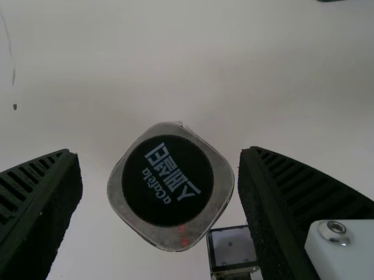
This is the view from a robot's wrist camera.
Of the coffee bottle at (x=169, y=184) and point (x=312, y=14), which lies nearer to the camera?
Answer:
coffee bottle at (x=169, y=184)
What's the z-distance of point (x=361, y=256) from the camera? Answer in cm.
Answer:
6.3
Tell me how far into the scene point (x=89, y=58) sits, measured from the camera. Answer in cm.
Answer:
30.1
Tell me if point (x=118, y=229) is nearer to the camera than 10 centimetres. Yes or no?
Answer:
No
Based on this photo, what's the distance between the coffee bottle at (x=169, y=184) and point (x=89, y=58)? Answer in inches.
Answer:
9.6
